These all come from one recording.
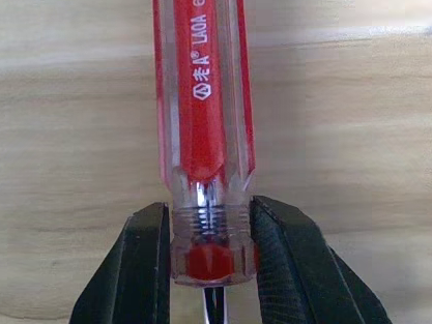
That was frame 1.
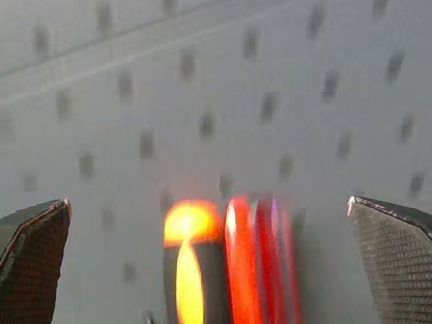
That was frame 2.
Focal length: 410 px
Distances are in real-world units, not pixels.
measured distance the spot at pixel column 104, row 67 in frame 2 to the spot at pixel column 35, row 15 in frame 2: 3.3 cm
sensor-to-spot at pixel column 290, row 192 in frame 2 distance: 18.2 cm
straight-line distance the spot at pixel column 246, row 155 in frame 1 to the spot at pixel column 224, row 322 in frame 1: 3.9 cm
